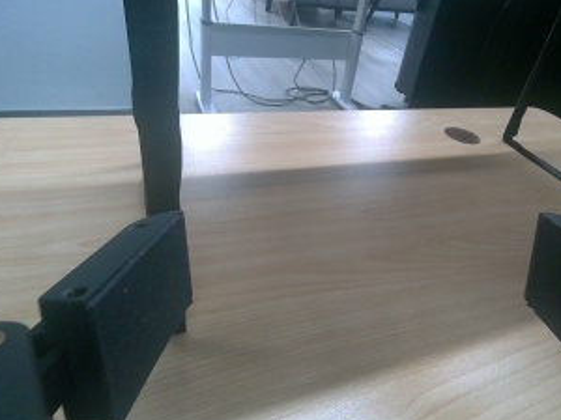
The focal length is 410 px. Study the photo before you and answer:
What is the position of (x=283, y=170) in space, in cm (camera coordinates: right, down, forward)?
(0.3, -3.4, 34.9)

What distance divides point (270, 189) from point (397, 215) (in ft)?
0.335

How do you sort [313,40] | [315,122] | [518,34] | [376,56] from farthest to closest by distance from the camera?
[376,56] > [313,40] > [518,34] > [315,122]

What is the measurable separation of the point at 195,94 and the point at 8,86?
2.683ft

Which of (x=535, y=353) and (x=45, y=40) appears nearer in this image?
(x=535, y=353)

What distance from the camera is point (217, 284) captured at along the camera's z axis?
0.780 feet

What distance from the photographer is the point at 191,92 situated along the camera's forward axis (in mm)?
2107

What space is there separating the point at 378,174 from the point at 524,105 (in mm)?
222

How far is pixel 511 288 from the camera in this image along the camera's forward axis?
0.255m

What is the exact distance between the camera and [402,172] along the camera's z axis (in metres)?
0.370

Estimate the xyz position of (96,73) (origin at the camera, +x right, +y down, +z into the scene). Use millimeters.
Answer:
(-645, -484, 1500)

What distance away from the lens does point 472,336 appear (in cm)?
22.0

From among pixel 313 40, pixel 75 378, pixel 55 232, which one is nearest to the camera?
pixel 75 378

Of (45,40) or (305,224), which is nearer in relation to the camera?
(305,224)

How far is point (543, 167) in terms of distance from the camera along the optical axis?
1.341 feet

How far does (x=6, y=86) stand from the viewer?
1.435 metres

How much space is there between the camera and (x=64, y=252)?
24.5cm

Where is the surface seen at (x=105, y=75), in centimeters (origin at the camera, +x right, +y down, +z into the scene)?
(-61.8, -48.2, 151.2)

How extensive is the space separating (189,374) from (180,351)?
0.044 ft

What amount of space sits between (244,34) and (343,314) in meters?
1.727

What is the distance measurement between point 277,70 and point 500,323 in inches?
100.00

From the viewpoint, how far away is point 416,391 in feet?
0.623

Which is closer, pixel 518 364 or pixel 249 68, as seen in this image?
pixel 518 364
